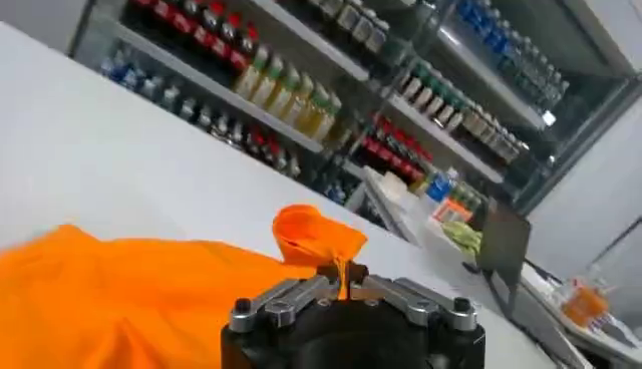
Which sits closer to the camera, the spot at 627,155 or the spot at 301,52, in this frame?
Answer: The spot at 301,52.
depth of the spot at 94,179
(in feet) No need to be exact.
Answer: Approximately 1 ft.
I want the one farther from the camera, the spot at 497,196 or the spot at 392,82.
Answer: The spot at 497,196.
